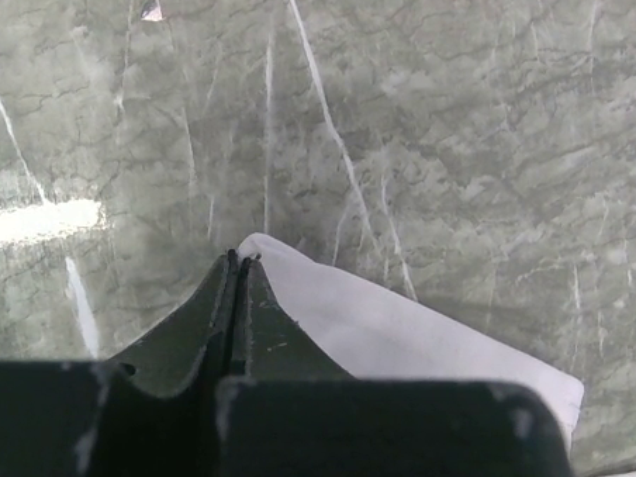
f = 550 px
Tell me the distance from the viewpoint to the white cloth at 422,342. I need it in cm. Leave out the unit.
20.4
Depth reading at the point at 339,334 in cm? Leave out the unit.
19.4
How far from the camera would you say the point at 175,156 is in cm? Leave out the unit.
17.4
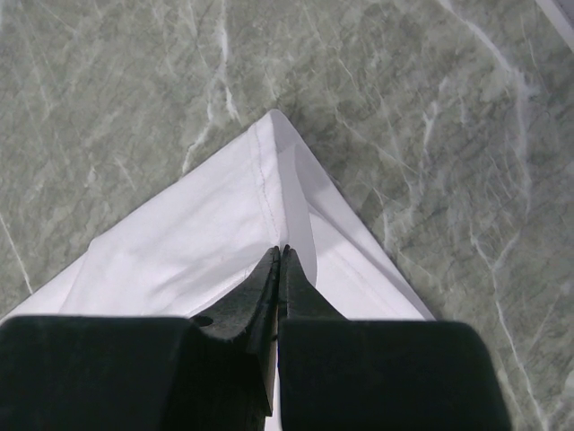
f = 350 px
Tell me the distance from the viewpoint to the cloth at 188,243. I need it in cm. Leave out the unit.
25.4
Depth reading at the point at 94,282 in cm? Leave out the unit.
27.7
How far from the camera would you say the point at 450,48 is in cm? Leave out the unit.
21.2
